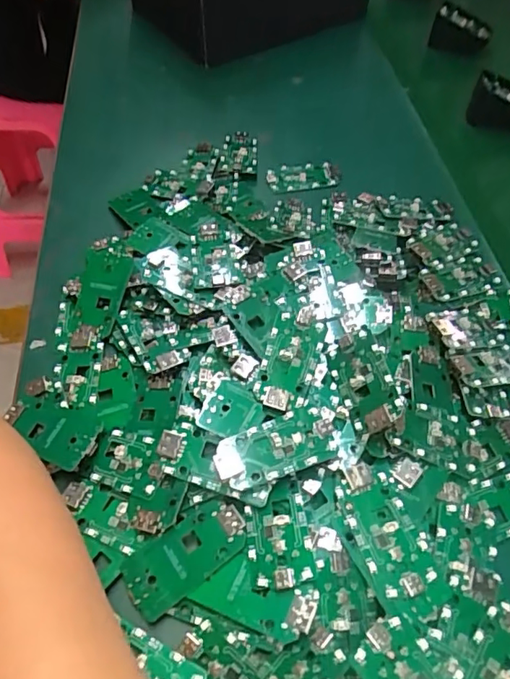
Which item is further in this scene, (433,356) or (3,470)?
(433,356)

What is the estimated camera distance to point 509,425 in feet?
1.027

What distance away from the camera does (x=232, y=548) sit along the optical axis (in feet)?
0.863

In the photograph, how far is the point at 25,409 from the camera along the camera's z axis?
31.6cm

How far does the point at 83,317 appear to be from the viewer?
0.358m

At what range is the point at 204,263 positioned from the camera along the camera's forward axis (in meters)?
0.357

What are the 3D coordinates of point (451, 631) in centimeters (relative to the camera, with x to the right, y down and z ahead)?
(8.9, 13.2, 24.1)

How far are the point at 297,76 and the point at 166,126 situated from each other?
0.177 meters

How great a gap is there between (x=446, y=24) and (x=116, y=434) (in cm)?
62.2

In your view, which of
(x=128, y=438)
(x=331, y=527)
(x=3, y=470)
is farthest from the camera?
(x=128, y=438)

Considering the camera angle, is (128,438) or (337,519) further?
(128,438)

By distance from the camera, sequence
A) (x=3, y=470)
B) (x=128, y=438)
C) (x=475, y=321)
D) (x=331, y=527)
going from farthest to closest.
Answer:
(x=475, y=321)
(x=128, y=438)
(x=331, y=527)
(x=3, y=470)

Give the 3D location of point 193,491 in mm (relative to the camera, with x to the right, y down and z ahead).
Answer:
(-32, 80, 279)

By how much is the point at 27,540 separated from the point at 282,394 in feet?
0.475

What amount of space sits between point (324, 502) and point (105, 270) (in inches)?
8.30

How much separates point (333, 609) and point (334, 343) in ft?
0.473

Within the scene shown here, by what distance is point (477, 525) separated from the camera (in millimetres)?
269

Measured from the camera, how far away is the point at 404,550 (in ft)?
0.847

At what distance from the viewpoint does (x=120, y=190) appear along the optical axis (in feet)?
1.551

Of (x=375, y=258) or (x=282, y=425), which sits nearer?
(x=282, y=425)

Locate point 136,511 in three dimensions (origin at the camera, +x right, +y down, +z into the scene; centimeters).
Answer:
(-6.2, 9.0, 27.5)

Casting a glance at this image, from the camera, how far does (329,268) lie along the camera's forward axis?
0.356 meters

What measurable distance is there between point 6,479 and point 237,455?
0.109 meters
